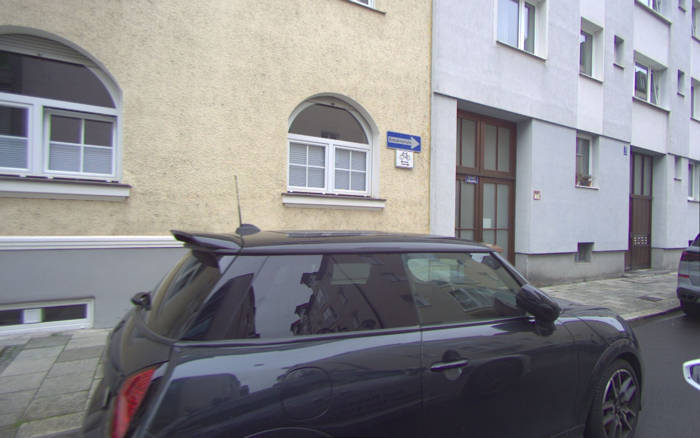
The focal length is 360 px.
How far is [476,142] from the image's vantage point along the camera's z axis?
812 cm

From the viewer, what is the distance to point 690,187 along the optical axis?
13.4 meters

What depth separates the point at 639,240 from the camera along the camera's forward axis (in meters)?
12.3

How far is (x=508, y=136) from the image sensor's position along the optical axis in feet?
28.7

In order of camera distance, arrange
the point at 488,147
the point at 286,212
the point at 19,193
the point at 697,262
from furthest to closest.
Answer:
the point at 488,147 → the point at 697,262 → the point at 286,212 → the point at 19,193

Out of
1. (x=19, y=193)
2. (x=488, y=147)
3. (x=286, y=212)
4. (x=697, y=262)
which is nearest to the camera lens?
(x=19, y=193)

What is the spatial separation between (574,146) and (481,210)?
14.1ft

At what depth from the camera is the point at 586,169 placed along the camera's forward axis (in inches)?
392

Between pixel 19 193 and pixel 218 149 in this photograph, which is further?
pixel 218 149

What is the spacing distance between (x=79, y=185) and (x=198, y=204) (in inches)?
51.1

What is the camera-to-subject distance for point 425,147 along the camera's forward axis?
6.89 m

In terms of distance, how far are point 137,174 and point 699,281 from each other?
8931mm

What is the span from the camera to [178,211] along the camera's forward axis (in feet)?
15.6

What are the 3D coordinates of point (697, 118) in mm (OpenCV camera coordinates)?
(12792, -3681, 13331)

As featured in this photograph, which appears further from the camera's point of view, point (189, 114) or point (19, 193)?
point (189, 114)

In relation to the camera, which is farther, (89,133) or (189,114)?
(89,133)

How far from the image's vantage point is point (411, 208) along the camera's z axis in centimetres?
674

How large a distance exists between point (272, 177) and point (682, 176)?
14.9 metres

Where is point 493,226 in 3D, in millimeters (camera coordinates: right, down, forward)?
(3326, 103, 8469)

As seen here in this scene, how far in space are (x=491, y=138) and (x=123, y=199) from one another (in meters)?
7.58

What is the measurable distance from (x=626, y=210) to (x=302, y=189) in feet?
36.7

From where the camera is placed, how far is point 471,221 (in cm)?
813

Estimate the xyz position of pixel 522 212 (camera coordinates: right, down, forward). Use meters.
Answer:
(4.03, -0.21, 8.49)
